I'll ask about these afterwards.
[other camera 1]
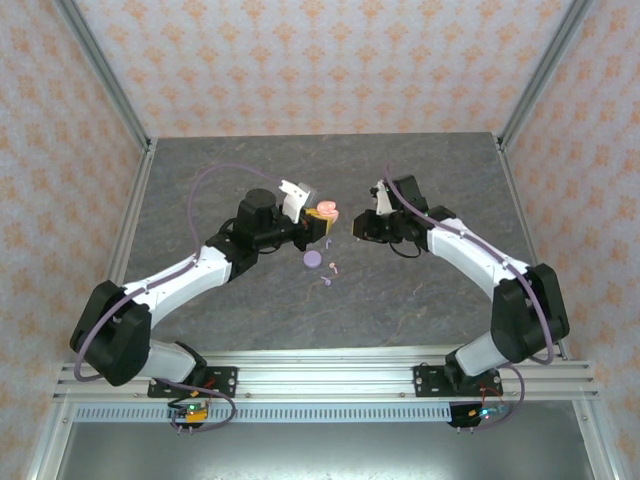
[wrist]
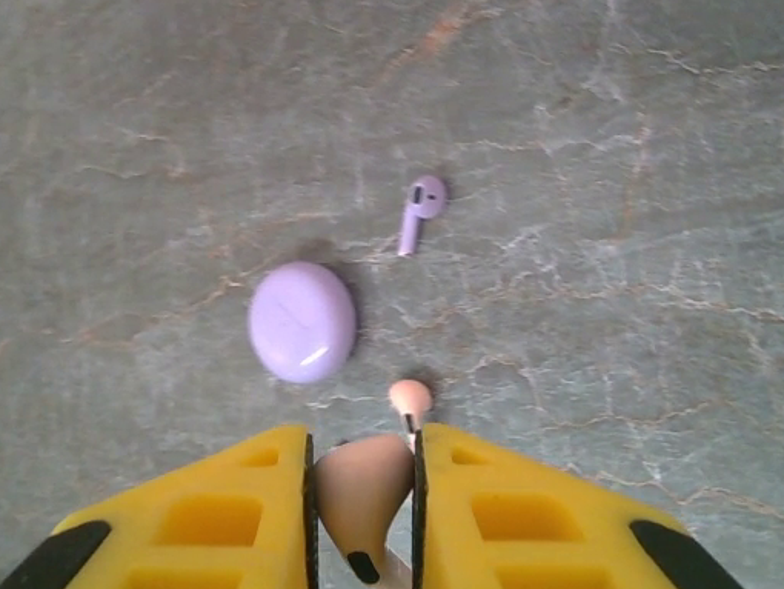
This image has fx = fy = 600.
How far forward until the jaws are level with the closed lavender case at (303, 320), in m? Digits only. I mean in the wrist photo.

0.13

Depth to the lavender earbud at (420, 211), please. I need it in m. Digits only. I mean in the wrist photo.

0.22

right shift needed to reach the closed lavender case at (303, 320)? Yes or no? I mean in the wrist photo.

no

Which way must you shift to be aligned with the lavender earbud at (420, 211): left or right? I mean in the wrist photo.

right

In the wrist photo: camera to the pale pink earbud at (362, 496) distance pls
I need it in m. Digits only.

0.08

